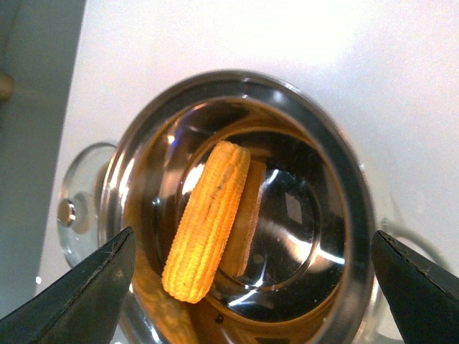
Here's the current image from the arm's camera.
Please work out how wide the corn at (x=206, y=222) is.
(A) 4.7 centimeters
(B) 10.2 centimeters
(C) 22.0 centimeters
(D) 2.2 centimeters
(A)
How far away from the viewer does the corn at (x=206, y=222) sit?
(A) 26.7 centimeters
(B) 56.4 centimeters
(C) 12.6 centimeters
(A)
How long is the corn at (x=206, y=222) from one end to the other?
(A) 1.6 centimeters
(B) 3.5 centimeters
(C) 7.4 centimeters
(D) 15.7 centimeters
(D)
